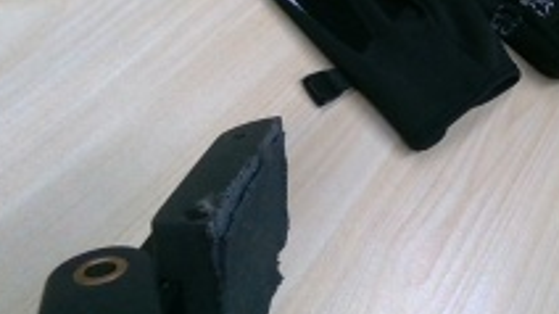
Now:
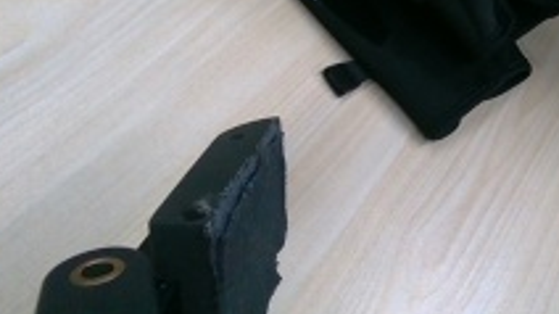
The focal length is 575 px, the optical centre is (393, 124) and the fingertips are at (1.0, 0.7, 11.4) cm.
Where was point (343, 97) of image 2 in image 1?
[324, 107]
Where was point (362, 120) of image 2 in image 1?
[344, 130]
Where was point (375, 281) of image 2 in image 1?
[357, 301]
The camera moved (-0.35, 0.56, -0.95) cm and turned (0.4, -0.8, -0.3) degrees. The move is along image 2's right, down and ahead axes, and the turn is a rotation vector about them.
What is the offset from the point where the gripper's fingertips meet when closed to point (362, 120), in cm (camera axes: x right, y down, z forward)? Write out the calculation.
In image 1: (344, 130)
Lens distortion: small
With the camera's turn undone = (344, 130) rotated by (-0.4, 0.8, 0.3) degrees = (352, 134)
Shift in y = 134 - 120 = 14 px
Pixels from centre = 134 - 124 = 10 px
Depth = (focal length × move down - pixels from centre × move ahead) / shift = (575 × 0.56 - 10 × (-0.95)) / 14 = (322 - (-9.5)) / 14 = 331.5 / 14 = 23.7 cm
Right of the camera = (x - centre x) × depth / focal length = (362 - 393) × 23.7 / 575 = -1.3 cm
Down from the camera = (y - centre y) × depth / focal length = (120 - 124) × 23.7 / 575 = -0.2 cm
From the fingertips = (right, down, depth) - fingertips = (-1.3, -0.2, 23.7) - (1.0, 0.7, 11.4) = (-2.3, -0.9, 12.3) cm
Between the fingers? no
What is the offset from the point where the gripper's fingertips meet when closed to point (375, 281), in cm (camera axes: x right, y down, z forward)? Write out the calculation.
In image 1: (357, 301)
Lens distortion: small
With the camera's turn undone = (357, 301) rotated by (-0.4, 0.8, 0.3) degrees = (364, 305)
Shift in y = 305 - 281 = 24 px
Pixels from centre = 305 - 124 = 181 px
Depth = (focal length × move down - pixels from centre × move ahead) / shift = (575 × 0.56 - 181 × (-0.95)) / 24 = (322 - (-171.95)) / 24 = 493.95 / 24 = 20.6 cm
Right of the camera = (x - centre x) × depth / focal length = (375 - 393) × 20.6 / 575 = -0.6 cm
Down from the camera = (y - centre y) × depth / focal length = (281 - 124) × 20.6 / 575 = 5.6 cm
From the fingertips = (right, down, depth) - fingertips = (-0.6, 5.6, 20.6) - (1.0, 0.7, 11.4) = (-1.6, 4.9, 9.2) cm
Between the fingers? no
